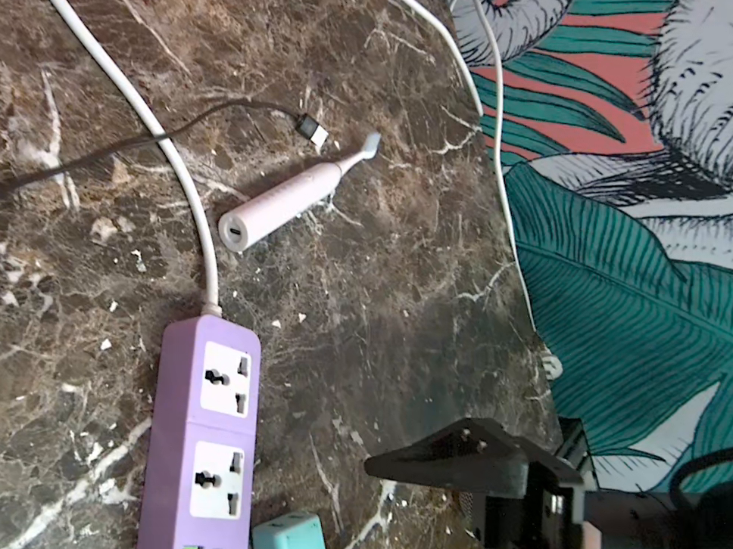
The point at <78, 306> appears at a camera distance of 23.0 centimetres.
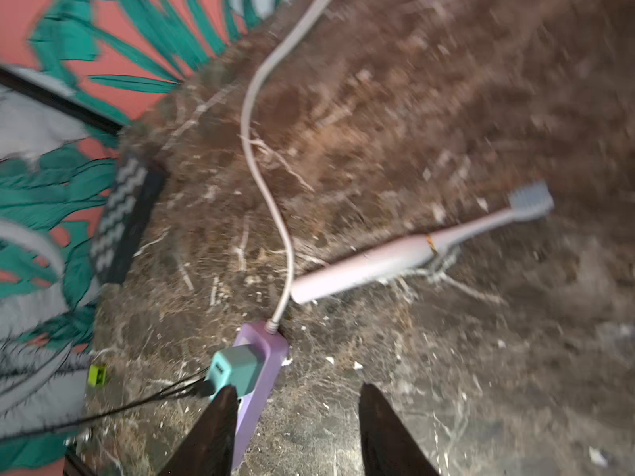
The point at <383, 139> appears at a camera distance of 27.1 centimetres.
